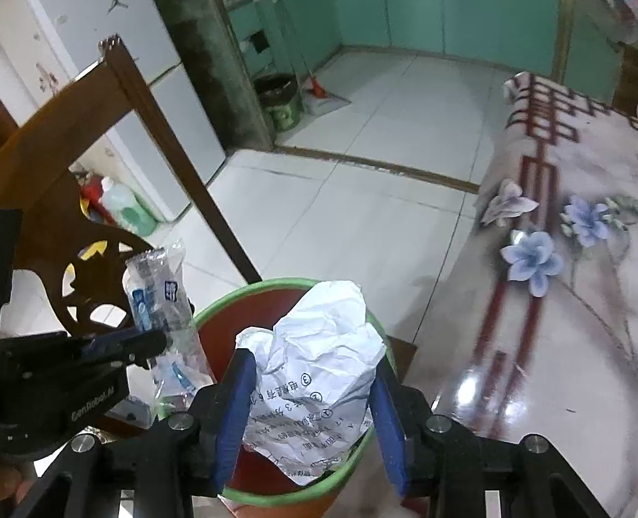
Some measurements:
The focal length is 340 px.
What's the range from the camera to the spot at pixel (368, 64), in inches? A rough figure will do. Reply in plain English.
The camera is separated from the spot at pixel (368, 64) by 82 in.
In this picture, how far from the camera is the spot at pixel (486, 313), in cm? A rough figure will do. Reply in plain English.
The spot at pixel (486, 313) has a depth from the camera of 23 cm.
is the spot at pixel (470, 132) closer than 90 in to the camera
yes
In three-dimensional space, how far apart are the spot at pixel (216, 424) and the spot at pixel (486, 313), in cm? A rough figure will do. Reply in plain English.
The vector from the spot at pixel (216, 424) to the spot at pixel (486, 313) has a length of 21 cm.
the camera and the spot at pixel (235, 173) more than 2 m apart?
no
